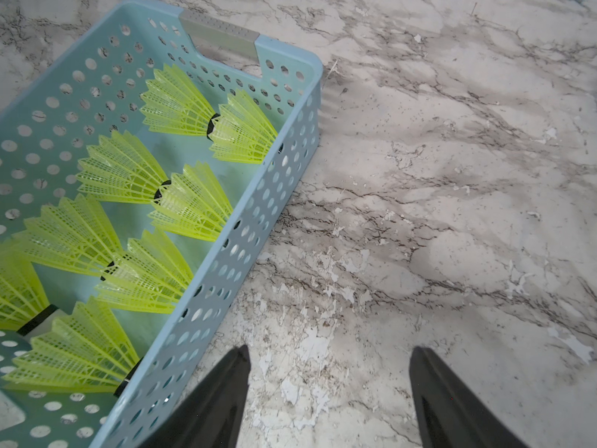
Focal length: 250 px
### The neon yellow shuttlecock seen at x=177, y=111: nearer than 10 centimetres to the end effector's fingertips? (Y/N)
N.

